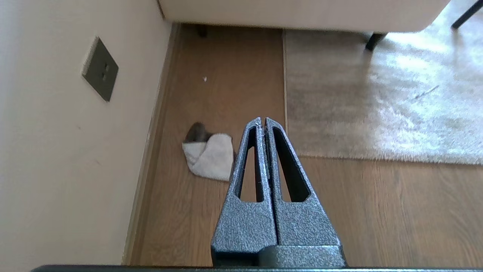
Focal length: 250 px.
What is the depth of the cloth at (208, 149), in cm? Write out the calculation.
Physical size ≈ 13.9 cm
Endpoints: (202, 176), (212, 133)
Size in pixels = √((212 - 202)² + (176 - 133)²) = 44 px
Distance = focal length × physical size / size in pixels = 250 × 13.9 / 44 = 79.0 cm
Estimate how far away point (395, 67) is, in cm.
92.0
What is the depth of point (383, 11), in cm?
72.5
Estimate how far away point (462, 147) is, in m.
0.797
